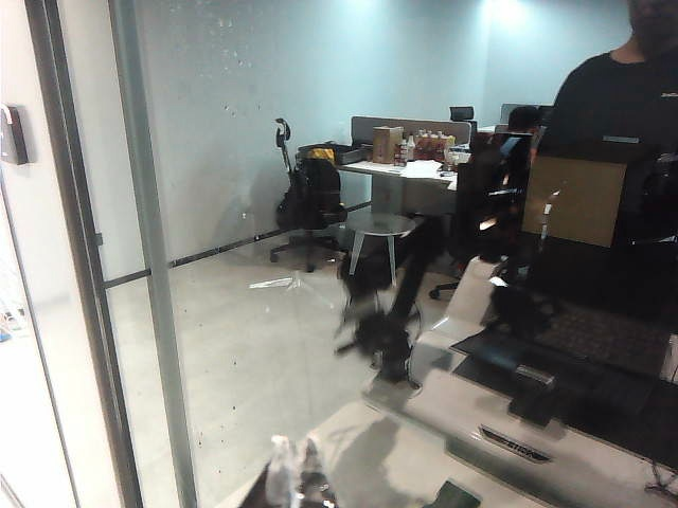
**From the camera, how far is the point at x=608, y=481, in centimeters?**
88.4 cm

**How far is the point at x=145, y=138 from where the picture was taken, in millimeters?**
656 mm

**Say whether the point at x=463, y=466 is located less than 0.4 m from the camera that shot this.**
no

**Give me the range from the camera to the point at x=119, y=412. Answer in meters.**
0.717 m

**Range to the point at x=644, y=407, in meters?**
1.054 m

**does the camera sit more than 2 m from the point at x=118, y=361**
no

